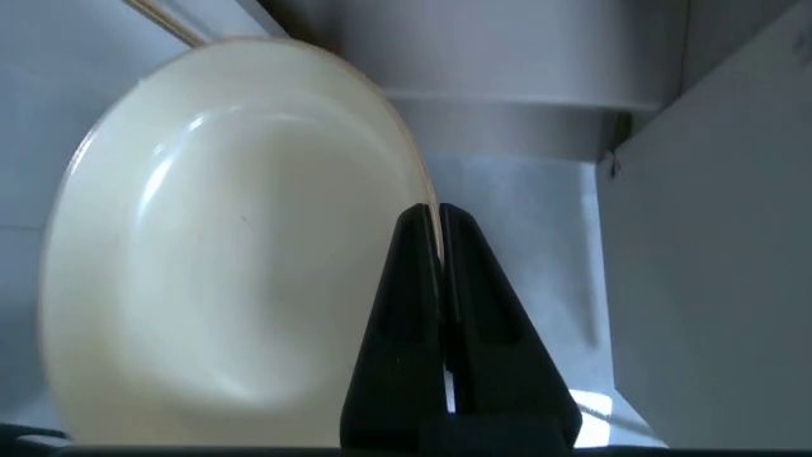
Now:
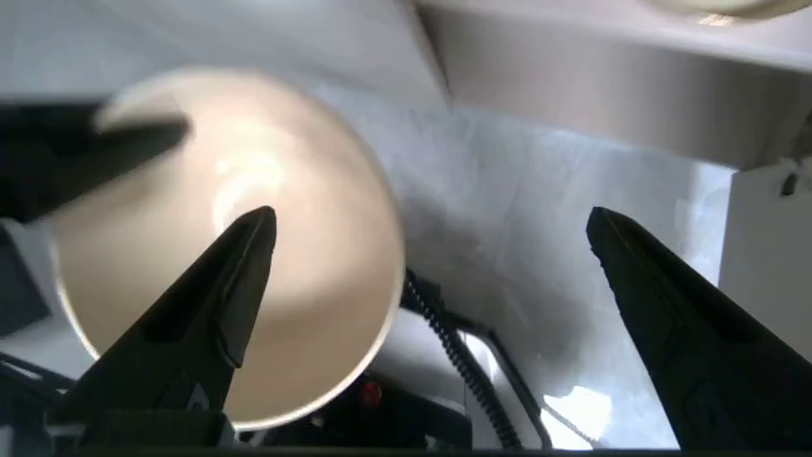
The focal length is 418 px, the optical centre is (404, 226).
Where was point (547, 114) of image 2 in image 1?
[460, 148]
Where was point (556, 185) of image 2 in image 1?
[483, 198]
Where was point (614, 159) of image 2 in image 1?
[522, 171]
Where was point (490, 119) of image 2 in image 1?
[425, 157]
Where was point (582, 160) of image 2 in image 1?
[499, 176]
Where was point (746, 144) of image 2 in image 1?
[597, 146]
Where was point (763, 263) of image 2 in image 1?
[612, 224]
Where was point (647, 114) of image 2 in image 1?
[528, 137]
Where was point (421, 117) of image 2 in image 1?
hidden
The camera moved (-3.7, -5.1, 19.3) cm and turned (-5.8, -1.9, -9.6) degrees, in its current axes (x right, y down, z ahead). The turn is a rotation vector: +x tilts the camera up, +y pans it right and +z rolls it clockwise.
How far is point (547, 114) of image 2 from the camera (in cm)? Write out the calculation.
Match in image 1: (460, 148)
Lens distortion: small
Without the rotation = (460, 148) rotated by (5.8, 1.9, 9.6) degrees = (492, 115)
Disparity in x = 492 − 547 = -55 px
Pixels from centre = 492 − 404 = 88 px
Depth = (focal length × move right − pixels from centre × move ahead) / disparity = (418 × (-3.7) − 88 × 19.3) / (-55) = (-1546.6 − 1698.4) / (-55) = -3245 / (-55) = 59.0 cm
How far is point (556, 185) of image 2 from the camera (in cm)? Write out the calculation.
Match in image 1: (483, 198)
Lens distortion: small
Without the rotation = (483, 198) rotated by (5.8, 1.9, 9.6) degrees = (506, 170)
Disparity in x = 506 − 556 = -50 px
Pixels from centre = 506 − 404 = 102 px
Depth = (focal length × move right − pixels from centre × move ahead) / disparity = (418 × (-3.7) − 102 × 19.3) / (-50) = (-1546.6 − 1968.6) / (-50) = -3515.2 / (-50) = 70.3 cm
